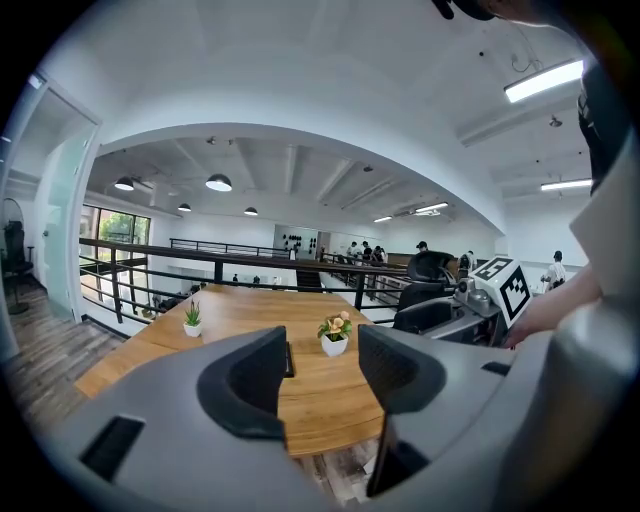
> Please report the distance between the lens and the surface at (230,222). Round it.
Depth: 545 centimetres.
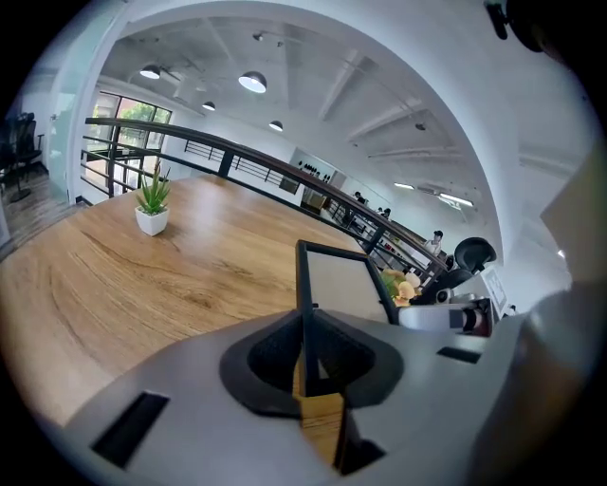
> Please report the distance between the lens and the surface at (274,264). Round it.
Depth: 32 centimetres.
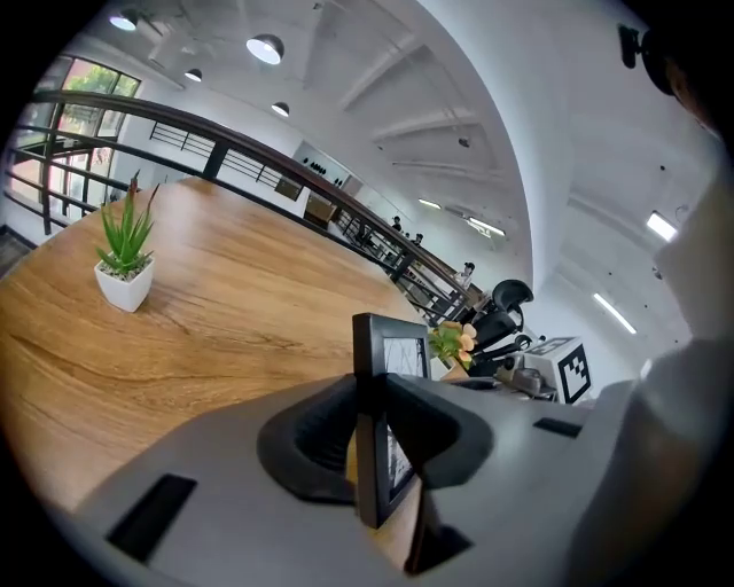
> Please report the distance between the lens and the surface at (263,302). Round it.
Depth: 24 centimetres.
